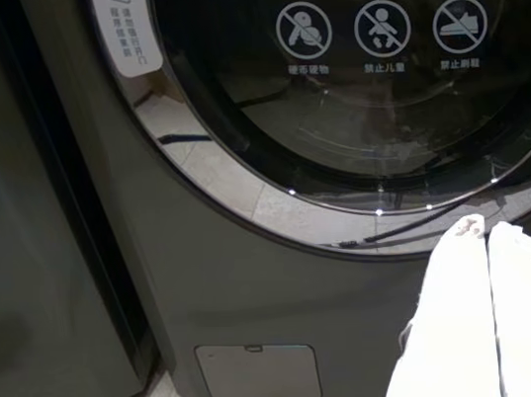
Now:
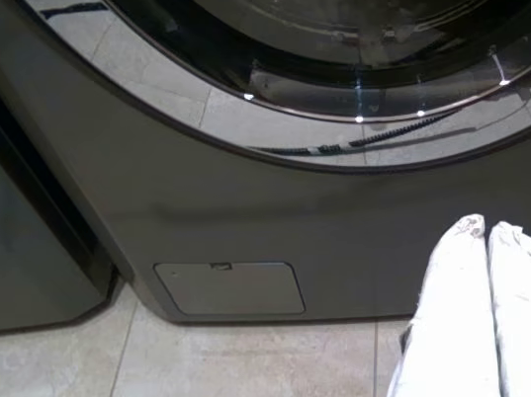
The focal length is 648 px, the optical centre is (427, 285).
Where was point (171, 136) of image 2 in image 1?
[228, 227]
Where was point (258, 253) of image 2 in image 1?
[286, 336]
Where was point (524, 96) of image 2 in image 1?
[500, 203]
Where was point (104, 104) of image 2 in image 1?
[180, 200]
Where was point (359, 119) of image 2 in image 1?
[379, 212]
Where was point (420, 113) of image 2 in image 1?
[428, 207]
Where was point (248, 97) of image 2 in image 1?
[292, 192]
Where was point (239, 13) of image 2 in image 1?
[292, 131]
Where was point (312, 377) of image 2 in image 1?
out of view
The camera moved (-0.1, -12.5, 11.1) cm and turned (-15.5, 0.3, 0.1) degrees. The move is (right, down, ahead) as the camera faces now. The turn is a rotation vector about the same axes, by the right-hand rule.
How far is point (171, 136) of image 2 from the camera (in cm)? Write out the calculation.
Match in image 1: (228, 227)
Lens distortion: small
With the camera's turn undone = (228, 227) rotated by (15.5, -0.3, -0.1) degrees = (211, 41)
Shift in y = 41 - 136 = -95 px
Pixels from centre = 41 - 285 = -244 px
Depth = (focal length * move down - pixels from centre * move ahead) / shift = (648 * (-12.5) - (-244) * 11.1) / (-95) = (-8100 - (-2708.4)) / (-95) = -5391.6 / (-95) = 56.8 cm
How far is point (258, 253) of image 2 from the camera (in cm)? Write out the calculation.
Match in image 1: (286, 336)
Lens distortion: small
With the camera's turn undone = (286, 336) rotated by (15.5, -0.3, -0.1) degrees = (280, 159)
Shift in y = 159 - 253 = -94 px
Pixels from centre = 159 - 285 = -126 px
Depth = (focal length * move down - pixels from centre * move ahead) / shift = (648 * (-12.5) - (-126) * 11.1) / (-94) = (-8100 - (-1398.6)) / (-94) = -6701.4 / (-94) = 71.3 cm
